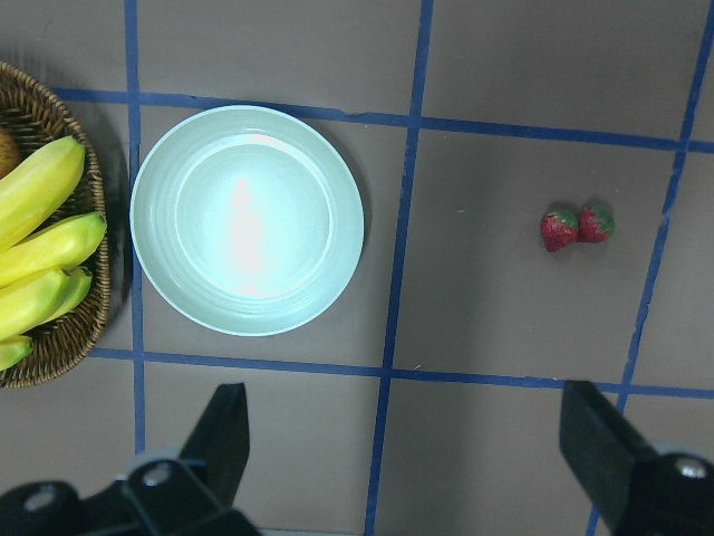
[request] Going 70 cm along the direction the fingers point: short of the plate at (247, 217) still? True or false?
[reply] False
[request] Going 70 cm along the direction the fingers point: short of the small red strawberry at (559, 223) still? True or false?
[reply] False
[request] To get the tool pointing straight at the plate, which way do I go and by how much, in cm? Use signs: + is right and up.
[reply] (-12.3, 1.9)
